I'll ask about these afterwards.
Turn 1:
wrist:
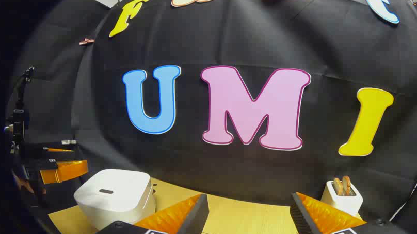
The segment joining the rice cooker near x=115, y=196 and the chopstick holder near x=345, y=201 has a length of 0.72 m.
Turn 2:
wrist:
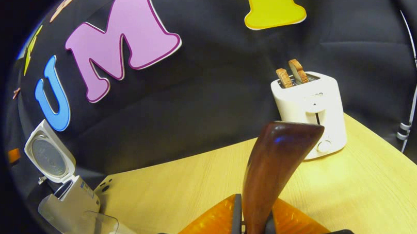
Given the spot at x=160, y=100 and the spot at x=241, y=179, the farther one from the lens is the spot at x=160, y=100.
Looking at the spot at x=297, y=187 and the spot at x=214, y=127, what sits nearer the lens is the spot at x=297, y=187.
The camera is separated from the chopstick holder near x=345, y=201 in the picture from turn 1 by 0.32 m.
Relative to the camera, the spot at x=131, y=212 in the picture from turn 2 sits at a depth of 0.37 m.
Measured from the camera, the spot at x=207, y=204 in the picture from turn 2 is 0.30 m away.
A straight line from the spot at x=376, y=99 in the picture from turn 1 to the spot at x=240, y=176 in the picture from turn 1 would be 0.62 m long.
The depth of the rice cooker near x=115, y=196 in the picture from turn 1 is 0.38 m.
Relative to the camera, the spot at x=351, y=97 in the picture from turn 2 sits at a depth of 0.32 m.
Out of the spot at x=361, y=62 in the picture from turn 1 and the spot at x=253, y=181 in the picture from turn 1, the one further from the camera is the spot at x=253, y=181 in the picture from turn 1.
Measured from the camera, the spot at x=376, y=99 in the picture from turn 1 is 0.33 m away.
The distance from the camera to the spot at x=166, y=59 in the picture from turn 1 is 0.59 m.
